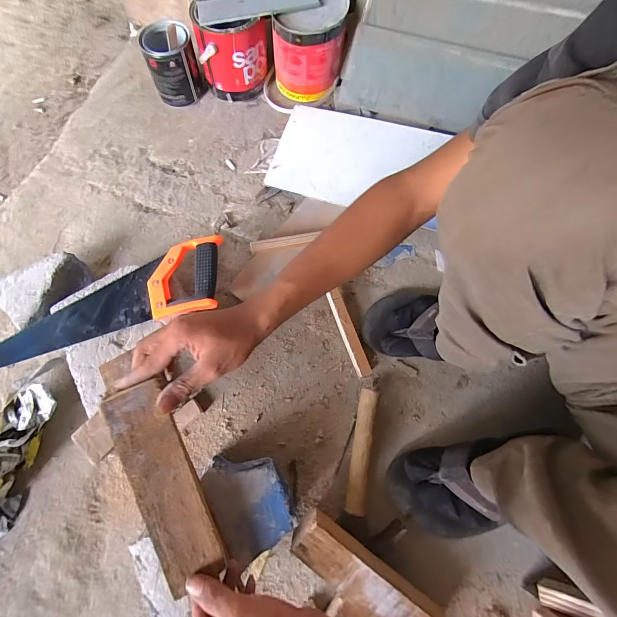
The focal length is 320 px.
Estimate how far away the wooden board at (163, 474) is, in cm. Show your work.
Edges: (127, 388), (201, 573)
Physical span ≈ 18.8 cm
Apparent span = √((201 − 127)² + (573 − 388)²) = 199 px
Depth = focal length × physical span ÷ apparent span = 320 × 18.8 ÷ 199 = 30.2 cm
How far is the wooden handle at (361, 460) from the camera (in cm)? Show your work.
Edges: (369, 387), (354, 516)
Physical span ≈ 19.6 cm
Apparent span = √((369 − 354)² + (516 − 387)²) = 130 px
Depth = focal length × physical span ÷ apparent span = 320 × 19.6 ÷ 130 = 48.2 cm
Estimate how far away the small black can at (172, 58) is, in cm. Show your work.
Edges: (159, 21), (187, 106)
Physical span ≈ 20.7 cm
Apparent span = √((187 − 159)² + (106 − 21)²) = 89 px
Depth = focal length × physical span ÷ apparent span = 320 × 20.7 ÷ 89 = 74.4 cm
